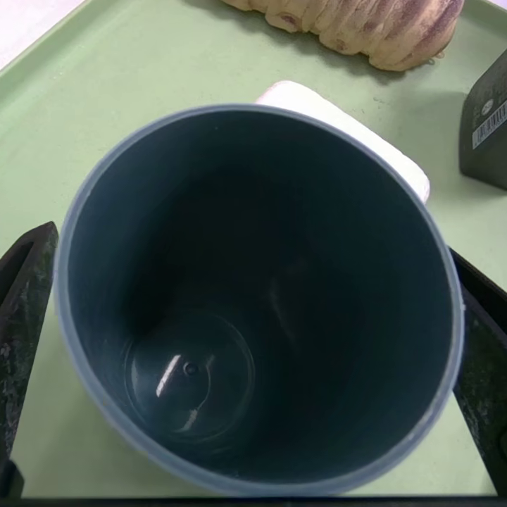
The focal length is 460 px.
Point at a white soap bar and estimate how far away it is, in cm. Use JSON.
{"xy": [288, 96], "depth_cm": 19.8}
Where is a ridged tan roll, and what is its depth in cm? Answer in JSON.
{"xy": [398, 30], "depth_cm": 23.0}
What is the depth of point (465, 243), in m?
0.215
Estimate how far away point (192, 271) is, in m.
0.147
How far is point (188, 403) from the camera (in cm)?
15.5
